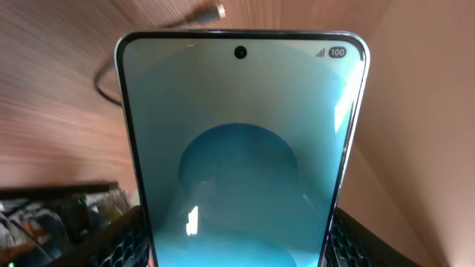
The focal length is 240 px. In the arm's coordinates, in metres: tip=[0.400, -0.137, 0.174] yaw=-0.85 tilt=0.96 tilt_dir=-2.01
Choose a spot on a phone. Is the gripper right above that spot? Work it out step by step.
Phone: pixel (241, 97)
Where the gripper would land: (235, 219)
Error right in the image ≈ 0.019 m
Error up in the image ≈ 0.035 m
Image right, in the arm's axes = (cos(yaw), sin(yaw)) = (cos(-0.85), sin(-0.85)) = (0.660, -0.751)
Image up, in the arm's axes = (-sin(yaw), cos(yaw)) = (0.751, 0.660)
Move = error right × image right + error up × image up = 0.019 × (0.660, -0.751) + 0.035 × (0.751, 0.660) = (0.039, 0.009) m
Goal = tip + move = (0.400, -0.137) + (0.039, 0.009) = (0.439, -0.128) m
Length of the move = √(0.039² + 0.009²) = 0.040 m
Lined up (within 0.02 m)? 0.040 ≥ 0.02, so no
